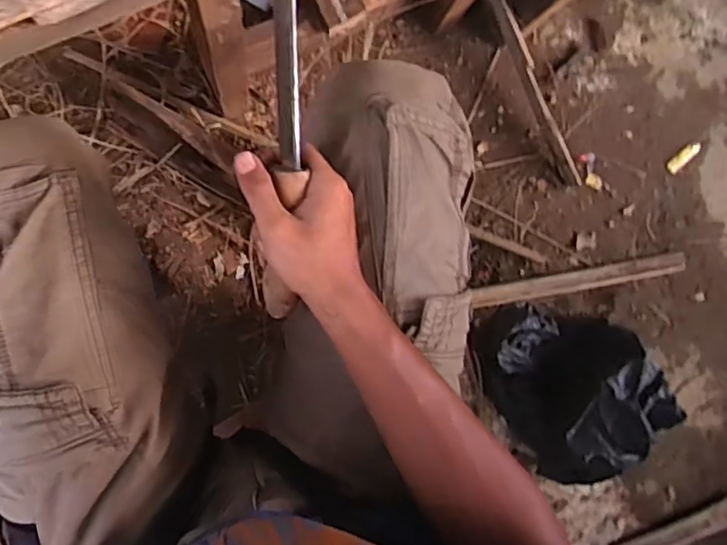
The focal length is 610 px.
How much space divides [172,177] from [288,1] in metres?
0.479

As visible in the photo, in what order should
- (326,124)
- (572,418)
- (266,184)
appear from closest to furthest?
(266,184)
(326,124)
(572,418)

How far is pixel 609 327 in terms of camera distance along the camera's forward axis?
89.1 cm

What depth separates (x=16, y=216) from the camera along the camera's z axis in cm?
43.4

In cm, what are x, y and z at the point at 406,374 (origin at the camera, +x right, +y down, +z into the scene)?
(3.0, 7.3, 44.0)

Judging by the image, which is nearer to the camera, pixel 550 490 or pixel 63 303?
pixel 63 303

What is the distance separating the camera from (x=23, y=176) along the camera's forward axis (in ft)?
1.451

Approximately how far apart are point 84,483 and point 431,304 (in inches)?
11.50

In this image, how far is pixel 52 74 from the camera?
0.824 m

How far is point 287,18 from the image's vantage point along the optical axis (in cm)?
40.1

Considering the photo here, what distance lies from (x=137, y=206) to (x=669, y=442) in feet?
2.758

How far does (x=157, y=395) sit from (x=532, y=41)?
74.6 cm

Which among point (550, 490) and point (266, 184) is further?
point (550, 490)

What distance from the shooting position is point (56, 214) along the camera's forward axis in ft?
1.449

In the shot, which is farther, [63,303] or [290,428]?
[290,428]

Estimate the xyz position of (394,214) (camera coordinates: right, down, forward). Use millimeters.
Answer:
(23, -45, 475)

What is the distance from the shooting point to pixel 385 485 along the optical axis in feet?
1.558

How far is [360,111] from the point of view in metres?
0.483

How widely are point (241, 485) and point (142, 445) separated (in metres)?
0.089

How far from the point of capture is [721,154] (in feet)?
3.121

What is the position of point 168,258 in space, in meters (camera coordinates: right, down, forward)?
(-0.269, -0.019, 0.827)

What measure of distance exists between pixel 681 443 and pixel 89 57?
1.010 m

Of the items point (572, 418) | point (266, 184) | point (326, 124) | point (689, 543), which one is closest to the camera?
point (266, 184)
